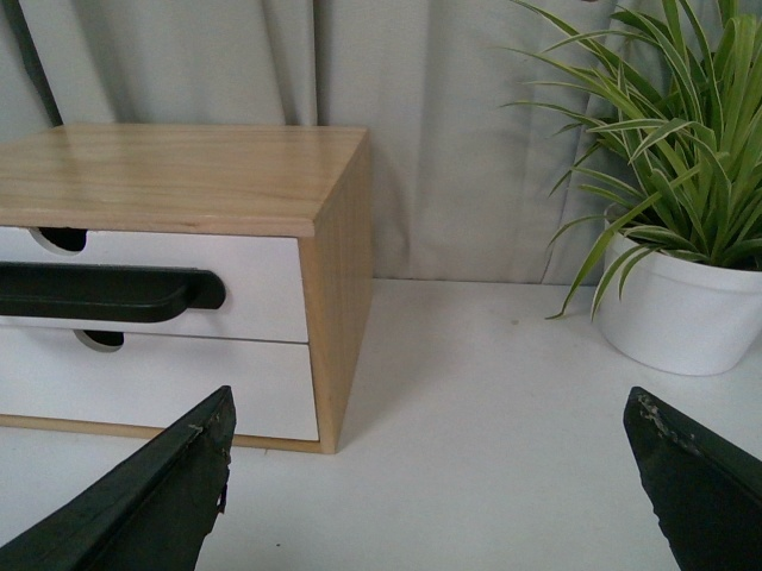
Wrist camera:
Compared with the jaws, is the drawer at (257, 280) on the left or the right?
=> left
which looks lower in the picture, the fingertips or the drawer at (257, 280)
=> the fingertips
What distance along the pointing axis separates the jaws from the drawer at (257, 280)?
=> 0.191 meters
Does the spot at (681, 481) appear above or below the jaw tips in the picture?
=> below
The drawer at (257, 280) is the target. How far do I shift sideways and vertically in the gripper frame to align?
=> 0.088 meters left and 0.077 meters down
